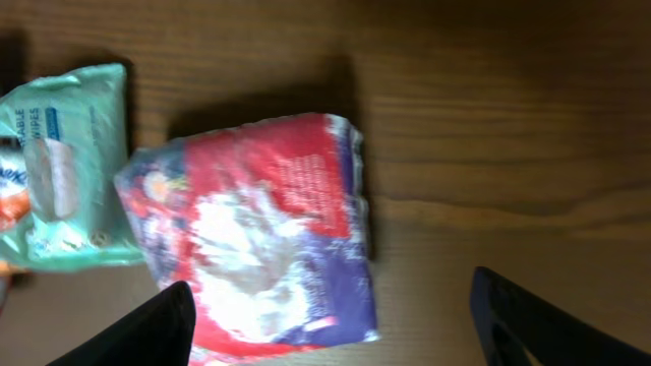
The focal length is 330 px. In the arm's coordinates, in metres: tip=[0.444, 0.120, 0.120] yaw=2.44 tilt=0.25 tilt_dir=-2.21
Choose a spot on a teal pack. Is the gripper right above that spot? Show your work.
Teal pack: pixel (62, 112)
Spot straight below the gripper: (325, 226)
Error right in the picture ≈ -0.139 m
Error up in the picture ≈ 0.056 m
Picture right, in the arm's axes = (cos(yaw), sin(yaw)) = (cos(2.44), sin(2.44)) = (-0.764, 0.645)
Picture up, in the arm's axes = (-sin(yaw), cos(yaw)) = (-0.645, -0.764)
Move = error right × picture right + error up × picture up = -0.139 × (-0.764, 0.645) + 0.056 × (-0.645, -0.764) = (0.070, -0.132) m
Goal = tip + move = (0.444, 0.120) + (0.070, -0.132) = (0.514, -0.012) m
Length of the move = √(0.070² + (-0.132)²) = 0.149 m
Lined up (within 0.02 m)? 0.149 ≥ 0.02, so no
